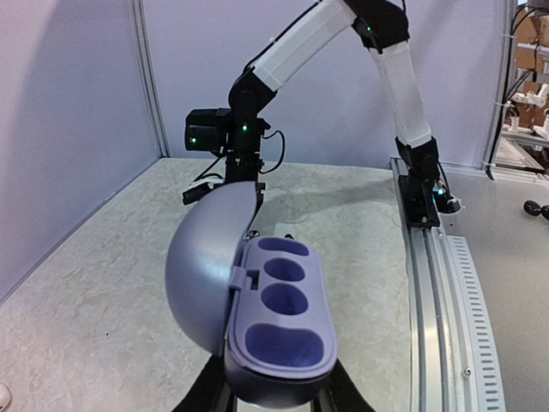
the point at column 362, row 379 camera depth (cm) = 28.8
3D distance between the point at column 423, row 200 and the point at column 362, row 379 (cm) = 39.4
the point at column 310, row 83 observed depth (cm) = 72.3
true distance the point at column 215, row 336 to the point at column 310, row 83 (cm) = 74.6
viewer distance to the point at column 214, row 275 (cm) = 7.5
